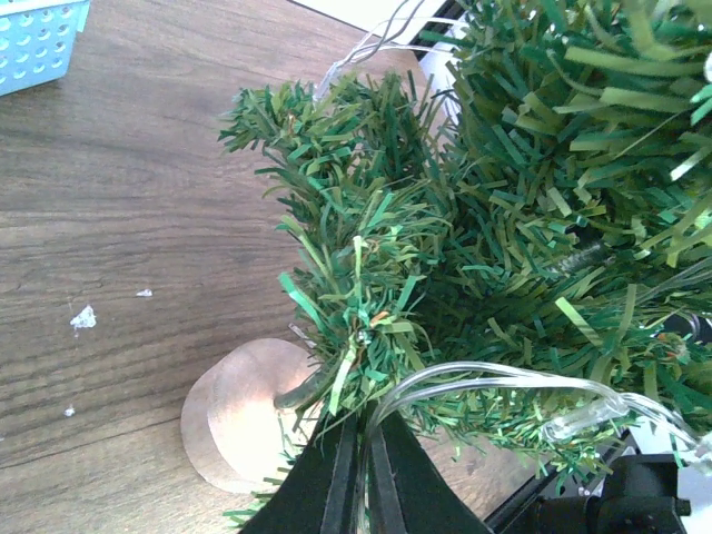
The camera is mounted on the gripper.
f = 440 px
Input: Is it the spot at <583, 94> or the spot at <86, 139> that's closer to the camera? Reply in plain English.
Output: When the spot at <583, 94> and the spot at <86, 139> are compared by distance to the camera, the closer is the spot at <583, 94>.
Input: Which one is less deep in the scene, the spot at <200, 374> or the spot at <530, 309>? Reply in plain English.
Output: From the camera's viewpoint, the closer of the spot at <200, 374> and the spot at <530, 309> is the spot at <530, 309>.
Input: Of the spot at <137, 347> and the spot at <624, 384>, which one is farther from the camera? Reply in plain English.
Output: Out of the spot at <624, 384> and the spot at <137, 347>, the one further from the camera is the spot at <137, 347>.
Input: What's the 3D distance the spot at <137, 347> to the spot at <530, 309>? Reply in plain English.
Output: In the real scene, the spot at <137, 347> and the spot at <530, 309> are separated by 10.5 inches, point to point.
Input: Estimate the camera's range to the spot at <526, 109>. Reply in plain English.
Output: The spot at <526, 109> lies at roughly 3.0 inches from the camera.
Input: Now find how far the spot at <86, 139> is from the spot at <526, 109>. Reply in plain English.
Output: The segment joining the spot at <526, 109> and the spot at <86, 139> has a length of 14.4 inches.
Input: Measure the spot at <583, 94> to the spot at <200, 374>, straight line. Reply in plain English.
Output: Measured point to point, the spot at <583, 94> and the spot at <200, 374> are 12.0 inches apart.
